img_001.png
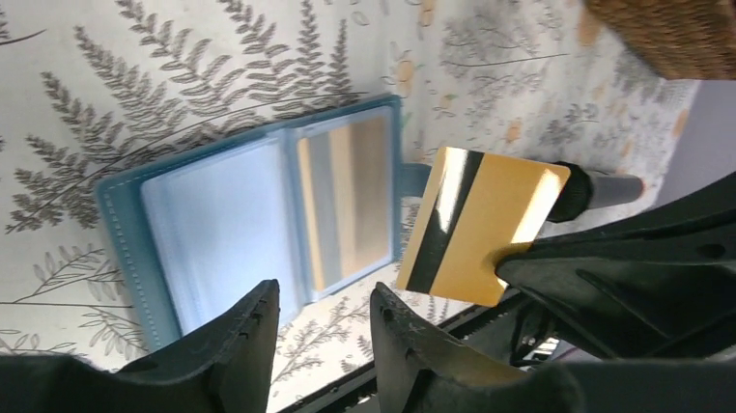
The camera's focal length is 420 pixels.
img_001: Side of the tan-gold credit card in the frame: right.
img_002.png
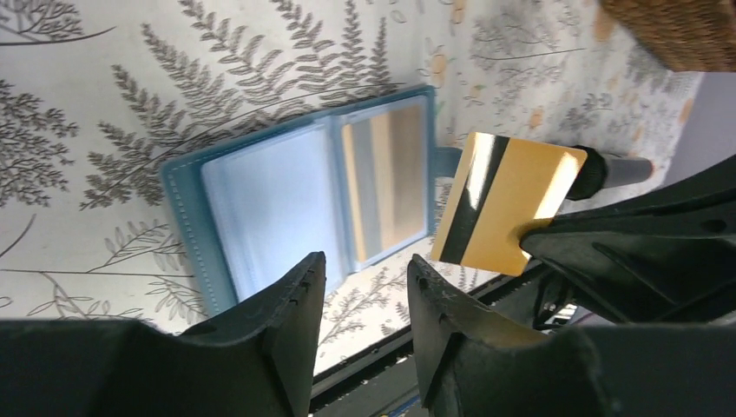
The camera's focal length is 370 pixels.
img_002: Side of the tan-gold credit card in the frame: right.
